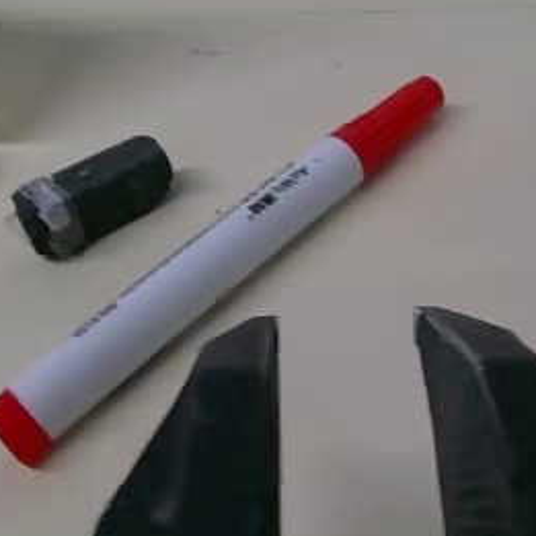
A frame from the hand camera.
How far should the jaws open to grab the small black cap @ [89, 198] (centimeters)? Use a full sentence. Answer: The true width of the small black cap @ [89, 198] is 1.9 cm.
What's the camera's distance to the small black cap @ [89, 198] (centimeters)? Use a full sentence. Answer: The distance from the camera to the small black cap @ [89, 198] is 19.8 cm.
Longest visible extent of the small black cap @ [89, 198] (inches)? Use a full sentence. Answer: In real life, the small black cap @ [89, 198] is about 1.6 in long.
